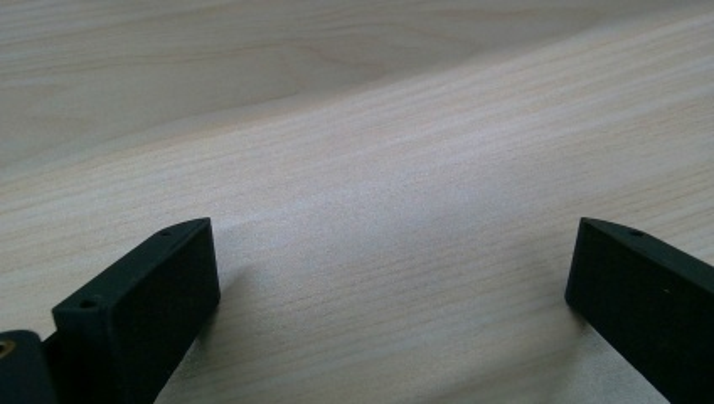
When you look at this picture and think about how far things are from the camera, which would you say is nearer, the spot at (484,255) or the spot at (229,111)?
the spot at (484,255)
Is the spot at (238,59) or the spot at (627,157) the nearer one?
the spot at (627,157)
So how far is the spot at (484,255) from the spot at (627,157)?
0.076 m
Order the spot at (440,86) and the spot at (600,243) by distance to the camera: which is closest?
the spot at (600,243)
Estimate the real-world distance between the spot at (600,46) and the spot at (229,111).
0.179 m
